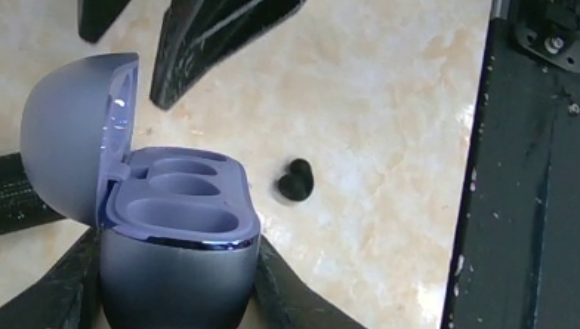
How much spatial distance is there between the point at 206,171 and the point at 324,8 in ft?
1.20

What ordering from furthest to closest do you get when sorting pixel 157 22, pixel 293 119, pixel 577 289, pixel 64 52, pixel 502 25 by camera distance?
pixel 502 25 > pixel 577 289 > pixel 293 119 > pixel 157 22 > pixel 64 52

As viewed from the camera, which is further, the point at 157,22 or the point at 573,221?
the point at 573,221

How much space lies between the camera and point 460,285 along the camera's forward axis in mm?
449

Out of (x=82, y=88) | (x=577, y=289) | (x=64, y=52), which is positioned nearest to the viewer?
(x=82, y=88)

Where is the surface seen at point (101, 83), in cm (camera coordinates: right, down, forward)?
(-3.4, -1.5, 11.2)

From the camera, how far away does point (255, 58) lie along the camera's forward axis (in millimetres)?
421

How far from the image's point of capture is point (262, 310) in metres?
0.10

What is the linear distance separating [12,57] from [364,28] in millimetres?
249

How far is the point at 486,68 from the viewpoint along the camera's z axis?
0.52 metres

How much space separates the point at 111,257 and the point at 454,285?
1.245 ft

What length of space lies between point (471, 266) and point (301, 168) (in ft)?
0.47

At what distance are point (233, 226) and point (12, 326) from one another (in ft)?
0.12

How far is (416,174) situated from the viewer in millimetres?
459

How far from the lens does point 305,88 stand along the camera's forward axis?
1.424ft

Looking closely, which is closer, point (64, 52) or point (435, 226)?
point (64, 52)

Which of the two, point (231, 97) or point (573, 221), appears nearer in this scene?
point (231, 97)

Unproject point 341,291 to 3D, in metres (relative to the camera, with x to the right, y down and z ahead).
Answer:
(0.029, 0.078, 0.405)

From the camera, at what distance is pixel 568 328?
18.81 inches

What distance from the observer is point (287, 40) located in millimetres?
439

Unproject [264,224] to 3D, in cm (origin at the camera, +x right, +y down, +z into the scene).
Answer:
(-1.7, 3.6, 39.1)

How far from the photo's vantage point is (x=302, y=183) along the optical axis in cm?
40.0

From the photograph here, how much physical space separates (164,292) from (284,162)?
1.025ft
